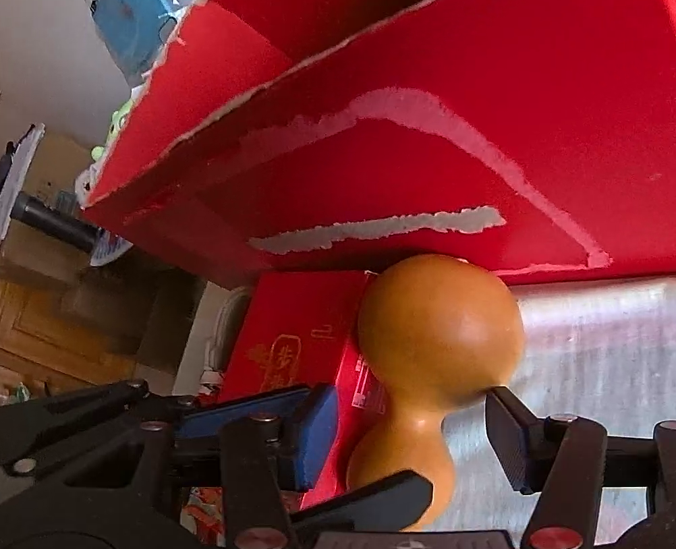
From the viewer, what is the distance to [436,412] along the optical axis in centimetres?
16.3

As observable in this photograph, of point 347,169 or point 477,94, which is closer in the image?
point 477,94

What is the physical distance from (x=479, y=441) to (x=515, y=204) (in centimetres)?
9.4

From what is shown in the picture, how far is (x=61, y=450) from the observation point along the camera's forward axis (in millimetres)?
132

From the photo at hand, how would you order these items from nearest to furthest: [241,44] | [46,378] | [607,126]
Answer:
1. [607,126]
2. [241,44]
3. [46,378]

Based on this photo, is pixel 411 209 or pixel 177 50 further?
pixel 177 50

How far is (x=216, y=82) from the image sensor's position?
328 millimetres

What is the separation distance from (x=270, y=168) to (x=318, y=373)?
8.3 cm

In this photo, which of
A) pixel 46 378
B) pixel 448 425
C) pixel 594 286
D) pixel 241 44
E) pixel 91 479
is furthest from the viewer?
pixel 46 378

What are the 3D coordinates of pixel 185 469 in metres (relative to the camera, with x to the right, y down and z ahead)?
(-0.029, 0.036, 0.087)

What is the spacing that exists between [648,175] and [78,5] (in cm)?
121.4

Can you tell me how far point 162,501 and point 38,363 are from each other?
2.647 m

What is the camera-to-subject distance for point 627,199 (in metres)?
0.115

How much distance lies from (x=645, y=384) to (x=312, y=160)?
0.417 feet

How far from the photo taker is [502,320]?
15.3cm

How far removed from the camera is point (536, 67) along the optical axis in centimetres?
8.5

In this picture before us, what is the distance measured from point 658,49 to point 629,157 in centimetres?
3.5

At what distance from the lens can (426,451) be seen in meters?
0.161

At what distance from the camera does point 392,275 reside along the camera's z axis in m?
0.167

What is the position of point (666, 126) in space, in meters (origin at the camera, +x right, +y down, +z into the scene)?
(0.068, -0.032, 0.086)

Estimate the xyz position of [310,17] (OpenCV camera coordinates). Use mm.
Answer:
(-25, -181, 325)

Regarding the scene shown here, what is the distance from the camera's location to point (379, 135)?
12.1cm
